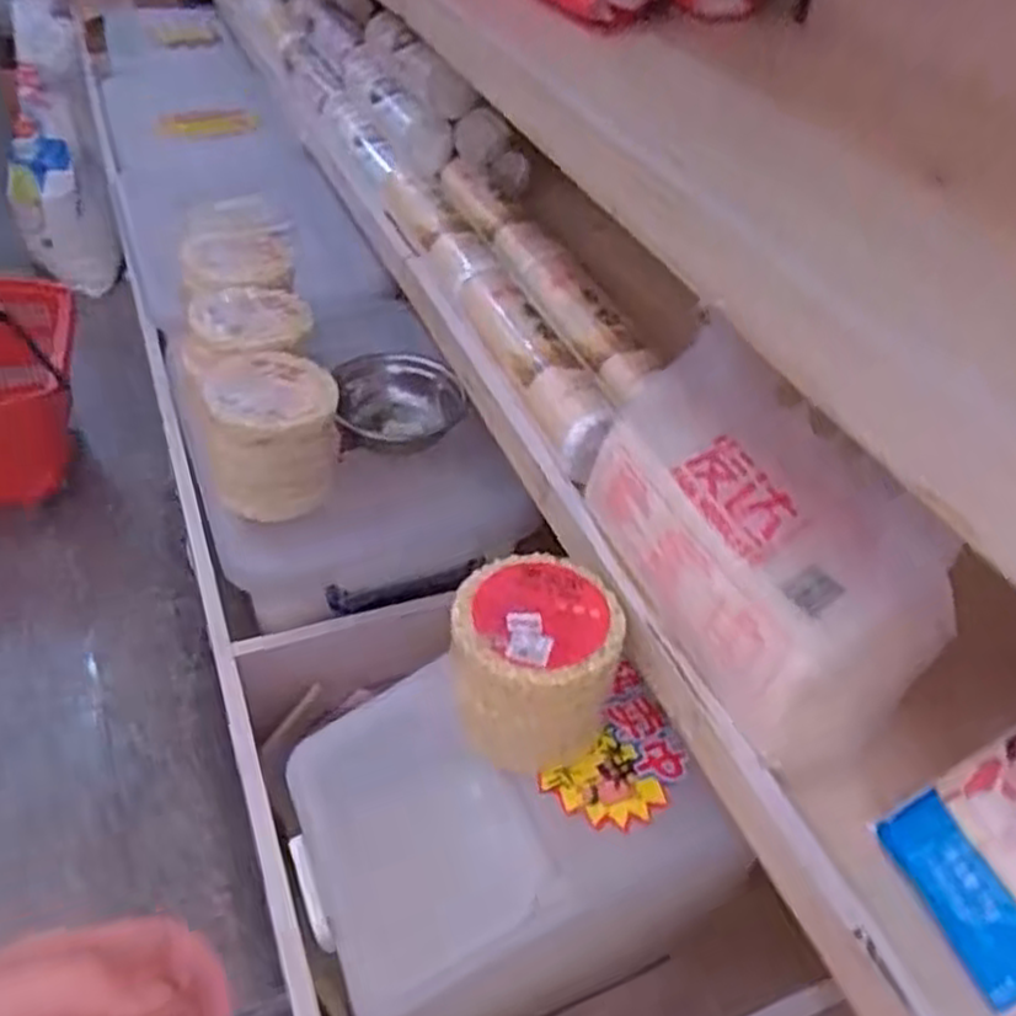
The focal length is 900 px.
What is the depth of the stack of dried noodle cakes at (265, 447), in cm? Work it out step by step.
Edges: (267, 351), (267, 523)
Actual size ≈ 15.9 cm
Size in the image = 523 - 351 = 172 px
Depth = focal length × actual size / size in the image = 900 × 15.9 / 172 = 83.2 cm
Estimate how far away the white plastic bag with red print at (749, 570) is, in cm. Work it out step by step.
Edges: (615, 418), (906, 691)
Actual size ≈ 25.4 cm
Size in the image = √((906 - 615)² + (691 - 418)²) = 399 px
Depth = focal length × actual size / size in the image = 900 × 25.4 / 399 = 57.3 cm
